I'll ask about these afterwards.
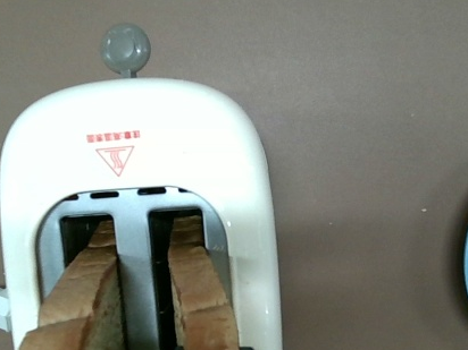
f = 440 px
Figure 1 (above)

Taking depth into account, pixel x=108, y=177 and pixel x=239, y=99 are 17.9 cm apart.
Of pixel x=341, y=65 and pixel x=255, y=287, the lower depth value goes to pixel x=255, y=287.
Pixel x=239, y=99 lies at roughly 35.5 cm from the camera.
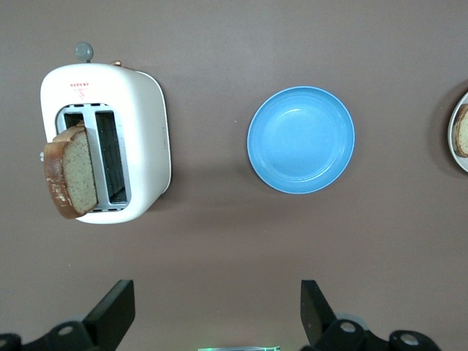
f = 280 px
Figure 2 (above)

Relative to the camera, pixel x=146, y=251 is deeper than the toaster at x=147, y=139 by 18.8 cm.
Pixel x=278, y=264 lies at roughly 60.6 cm from the camera.
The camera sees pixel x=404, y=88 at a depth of 51.9 cm.
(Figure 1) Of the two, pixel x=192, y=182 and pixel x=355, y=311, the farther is pixel x=355, y=311.
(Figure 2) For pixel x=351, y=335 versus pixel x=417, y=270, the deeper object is pixel x=417, y=270.
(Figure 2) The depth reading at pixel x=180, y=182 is 55.9 cm.
